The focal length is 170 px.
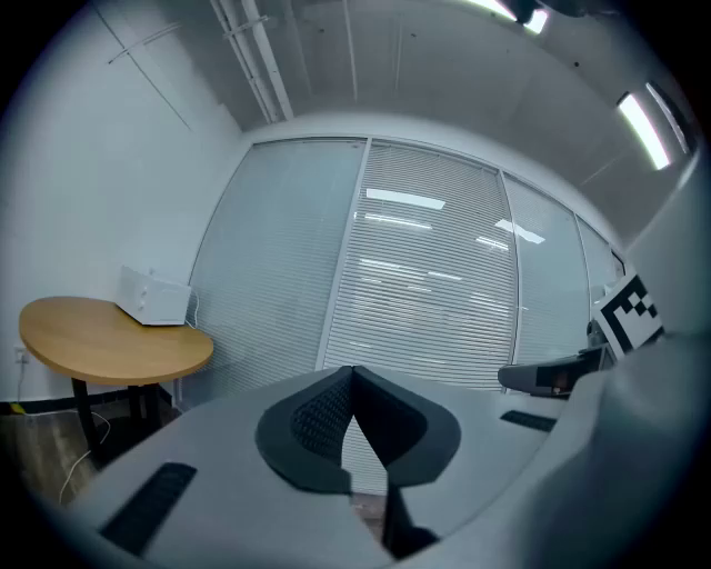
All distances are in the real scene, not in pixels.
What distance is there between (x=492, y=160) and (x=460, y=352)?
150.9cm

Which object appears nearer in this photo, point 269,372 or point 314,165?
point 269,372

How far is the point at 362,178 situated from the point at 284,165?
640mm

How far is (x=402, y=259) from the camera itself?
0.852 metres

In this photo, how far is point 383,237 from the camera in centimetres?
88.5

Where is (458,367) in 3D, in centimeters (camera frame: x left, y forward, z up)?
(-52.1, 71.6, -42.5)

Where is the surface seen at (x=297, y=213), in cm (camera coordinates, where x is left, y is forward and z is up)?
(35.5, 96.0, 42.7)

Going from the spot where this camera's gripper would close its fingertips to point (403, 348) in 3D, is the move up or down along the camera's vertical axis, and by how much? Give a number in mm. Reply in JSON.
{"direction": "down", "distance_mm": 260}

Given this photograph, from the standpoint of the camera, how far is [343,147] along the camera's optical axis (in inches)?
42.39

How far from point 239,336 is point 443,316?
1108mm

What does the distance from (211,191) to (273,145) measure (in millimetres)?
682

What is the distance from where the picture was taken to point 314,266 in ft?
2.876

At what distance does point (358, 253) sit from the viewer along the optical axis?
2.862ft

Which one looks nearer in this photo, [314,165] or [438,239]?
[438,239]

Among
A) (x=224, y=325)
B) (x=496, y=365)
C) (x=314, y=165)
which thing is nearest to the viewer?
(x=496, y=365)

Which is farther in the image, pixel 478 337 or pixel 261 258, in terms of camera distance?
pixel 261 258

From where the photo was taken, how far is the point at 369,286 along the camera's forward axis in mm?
831

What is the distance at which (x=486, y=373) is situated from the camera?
0.693 meters

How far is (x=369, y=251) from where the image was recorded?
0.871 m

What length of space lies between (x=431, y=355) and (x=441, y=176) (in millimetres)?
1137

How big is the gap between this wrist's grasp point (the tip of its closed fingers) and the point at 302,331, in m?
0.768

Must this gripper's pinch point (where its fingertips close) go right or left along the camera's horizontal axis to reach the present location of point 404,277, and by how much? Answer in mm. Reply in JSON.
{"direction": "right", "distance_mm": 246}

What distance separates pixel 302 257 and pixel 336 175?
61.9cm

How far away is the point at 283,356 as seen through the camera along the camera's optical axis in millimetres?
780

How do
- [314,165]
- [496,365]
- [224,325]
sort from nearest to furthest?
[496,365]
[224,325]
[314,165]

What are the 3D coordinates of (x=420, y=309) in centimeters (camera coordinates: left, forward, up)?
(-32.4, 79.1, -13.1)

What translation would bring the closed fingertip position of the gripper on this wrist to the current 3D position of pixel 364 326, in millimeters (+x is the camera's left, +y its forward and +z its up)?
(-40, 680, -154)
